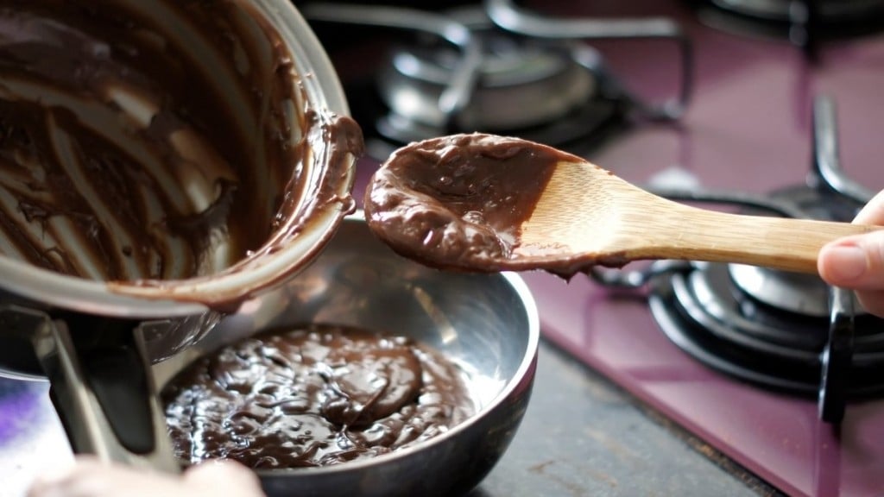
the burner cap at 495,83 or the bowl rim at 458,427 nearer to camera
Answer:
The bowl rim
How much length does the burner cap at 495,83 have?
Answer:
Approx. 114 millimetres
